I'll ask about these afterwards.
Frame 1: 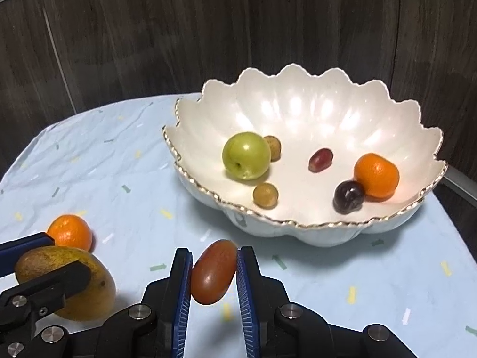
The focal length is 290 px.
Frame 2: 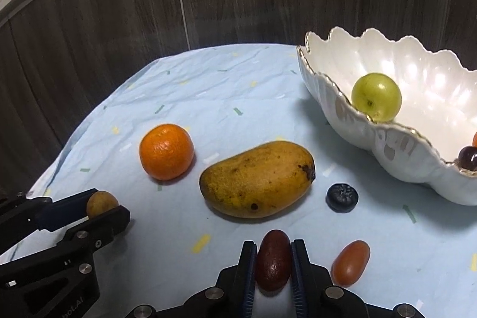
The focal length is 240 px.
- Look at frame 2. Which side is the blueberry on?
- Right.
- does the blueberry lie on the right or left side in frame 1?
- Right.
